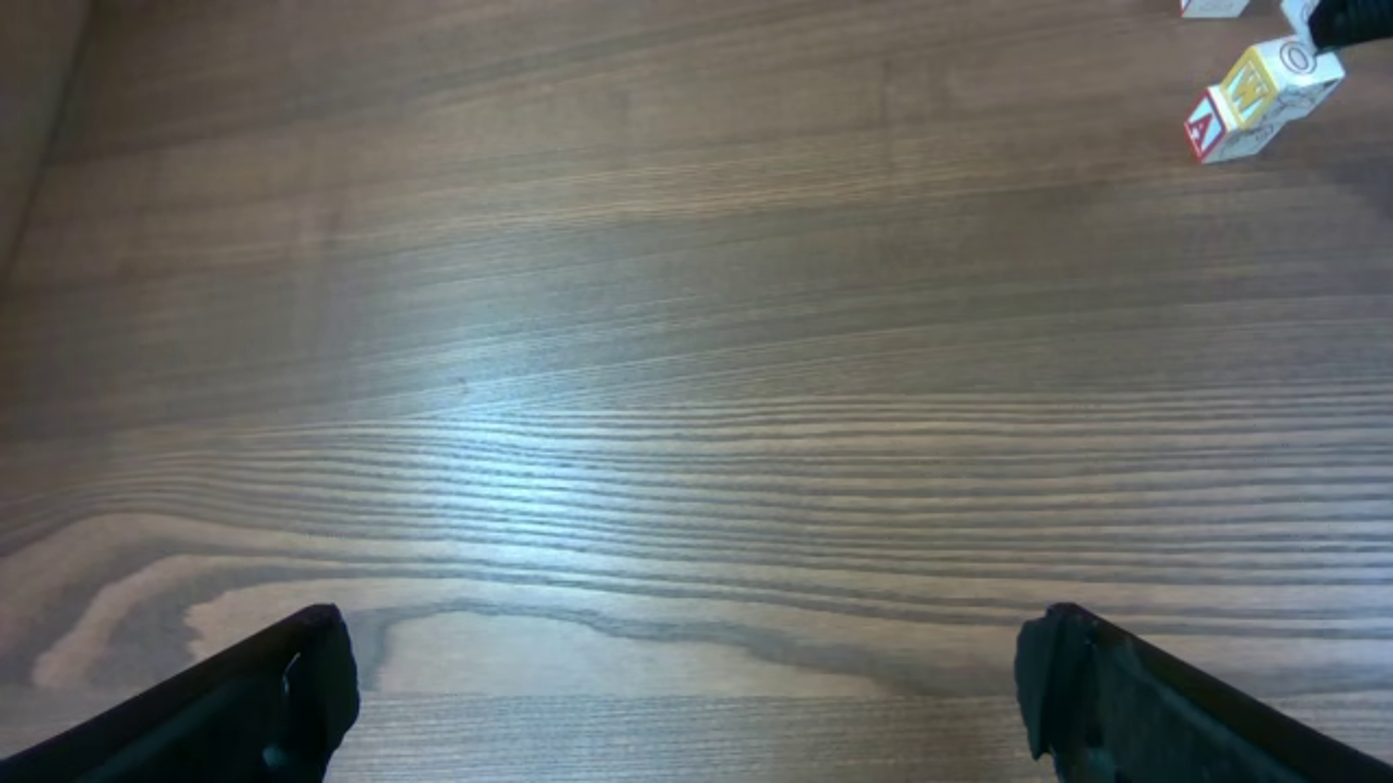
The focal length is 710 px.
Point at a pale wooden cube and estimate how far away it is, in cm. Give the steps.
Pixel: (1222, 142)
Endpoints: (1190, 113), (1255, 153)
Size in the image = √((1255 - 1190)² + (153 - 113)²) = 76 px
Physical size ≈ 3.9 cm
Distance = focal length × physical size / size in the image = 710 × 3.9 / 76 = 36.4 cm
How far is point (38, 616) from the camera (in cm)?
42.7
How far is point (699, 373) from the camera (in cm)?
39.9
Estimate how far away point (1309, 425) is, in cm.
33.7
